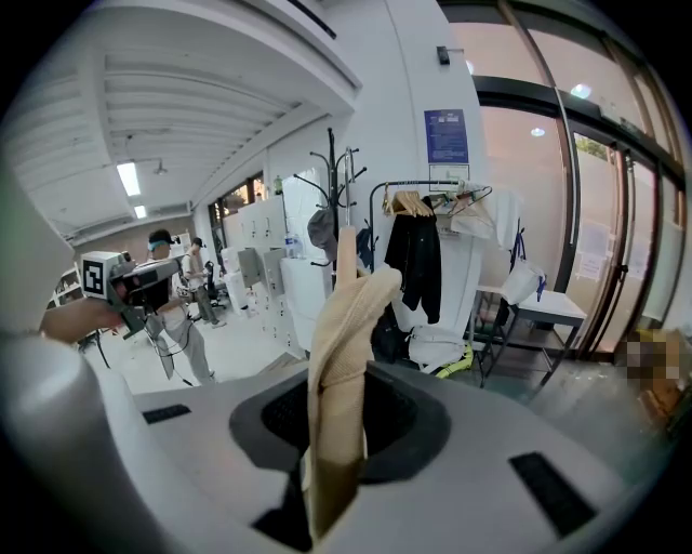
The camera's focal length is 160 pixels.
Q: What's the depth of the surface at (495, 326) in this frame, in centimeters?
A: 107.7
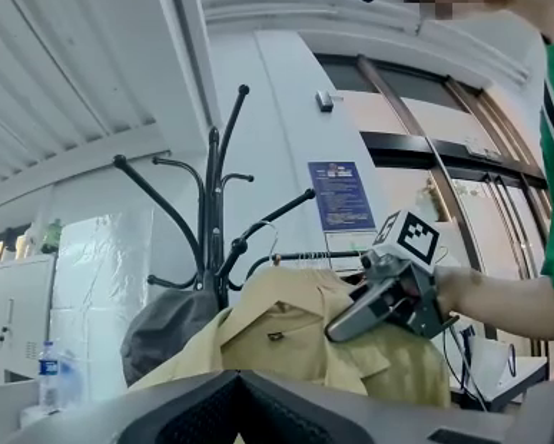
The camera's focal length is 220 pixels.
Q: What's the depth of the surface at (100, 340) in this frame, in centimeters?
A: 43.7
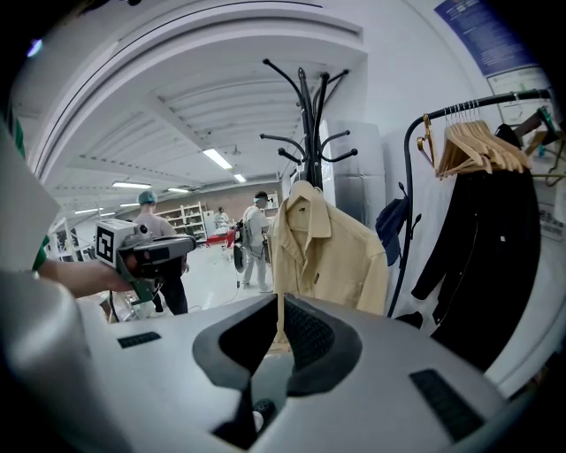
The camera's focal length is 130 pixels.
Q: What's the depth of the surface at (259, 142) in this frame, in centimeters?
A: 269.1
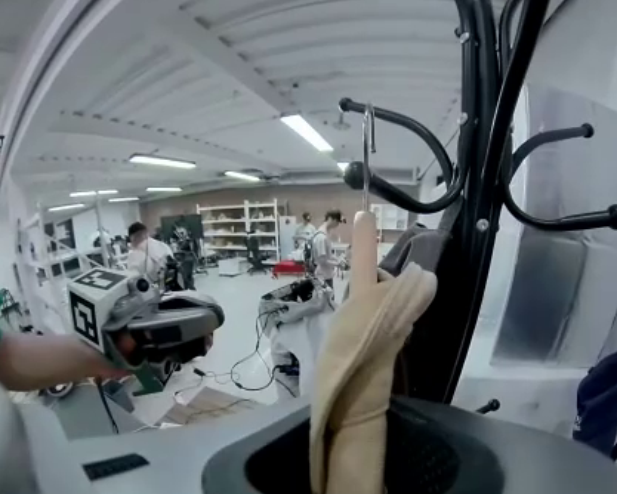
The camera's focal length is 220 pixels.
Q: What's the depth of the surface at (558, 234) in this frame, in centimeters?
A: 29.6
